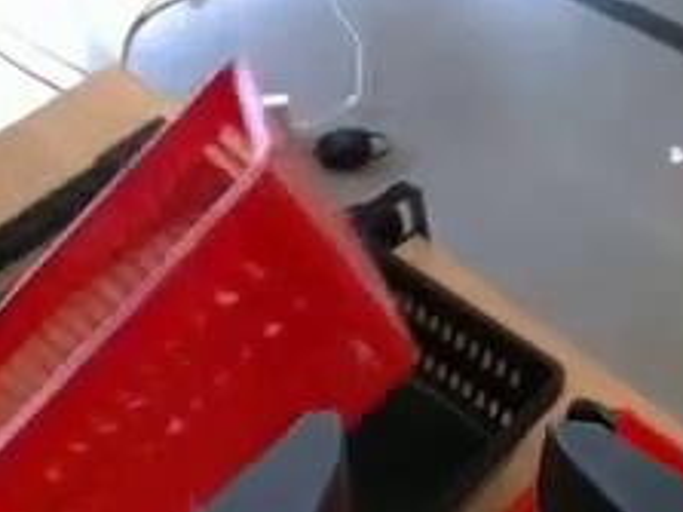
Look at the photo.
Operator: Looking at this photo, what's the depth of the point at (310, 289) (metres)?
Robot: Depth: 0.211 m.
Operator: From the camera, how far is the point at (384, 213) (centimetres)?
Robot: Roughly 45.2 cm.
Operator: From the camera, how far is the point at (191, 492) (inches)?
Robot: 8.7 in, roughly.
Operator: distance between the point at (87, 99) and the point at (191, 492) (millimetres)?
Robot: The distance is about 637 mm.
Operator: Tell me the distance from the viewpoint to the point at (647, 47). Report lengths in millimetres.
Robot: Somewhere near 2076 mm.
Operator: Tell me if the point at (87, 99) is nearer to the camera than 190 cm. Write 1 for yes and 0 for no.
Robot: 1
